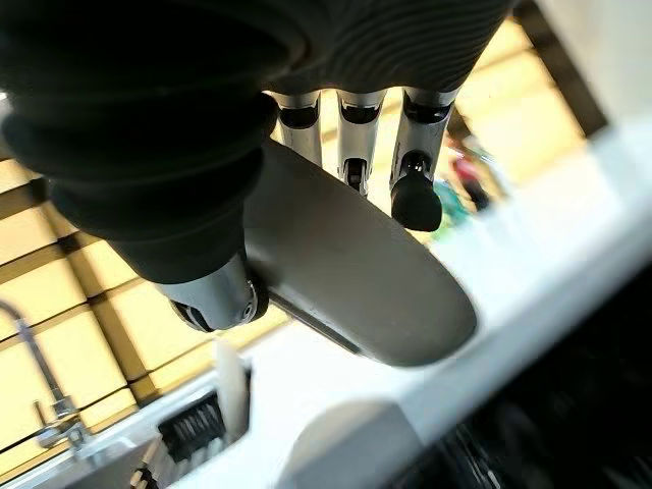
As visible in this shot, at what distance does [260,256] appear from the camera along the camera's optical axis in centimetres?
10.5

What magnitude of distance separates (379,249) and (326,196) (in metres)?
0.025

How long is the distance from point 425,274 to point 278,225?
0.053 meters

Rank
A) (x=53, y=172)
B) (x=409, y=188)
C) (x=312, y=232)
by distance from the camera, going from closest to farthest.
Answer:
(x=53, y=172) → (x=312, y=232) → (x=409, y=188)

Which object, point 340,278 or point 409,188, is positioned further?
point 409,188

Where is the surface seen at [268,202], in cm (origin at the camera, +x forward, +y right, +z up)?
(10.3, -1.4, 1.9)

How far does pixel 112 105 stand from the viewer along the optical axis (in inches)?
1.83

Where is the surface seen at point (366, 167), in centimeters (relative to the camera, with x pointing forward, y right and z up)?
(17.2, 3.0, 5.0)

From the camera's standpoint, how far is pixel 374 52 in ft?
0.267

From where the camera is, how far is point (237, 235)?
0.084 m

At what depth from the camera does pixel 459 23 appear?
3.01 inches

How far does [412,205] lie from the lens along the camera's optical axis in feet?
0.559

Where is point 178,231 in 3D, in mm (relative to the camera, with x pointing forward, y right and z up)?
(67, -27, 6)

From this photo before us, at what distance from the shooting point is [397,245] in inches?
4.33

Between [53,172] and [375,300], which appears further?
[375,300]

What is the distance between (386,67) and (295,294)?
0.238 feet

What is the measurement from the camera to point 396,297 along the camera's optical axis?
11.0 cm

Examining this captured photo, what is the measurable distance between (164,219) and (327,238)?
0.180 ft

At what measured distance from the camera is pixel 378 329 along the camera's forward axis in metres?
0.113

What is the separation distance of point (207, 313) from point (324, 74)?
7.8 centimetres

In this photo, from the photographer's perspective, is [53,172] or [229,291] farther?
[229,291]

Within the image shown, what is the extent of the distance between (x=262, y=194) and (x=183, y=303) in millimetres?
41

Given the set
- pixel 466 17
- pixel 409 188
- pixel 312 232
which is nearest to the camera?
pixel 466 17
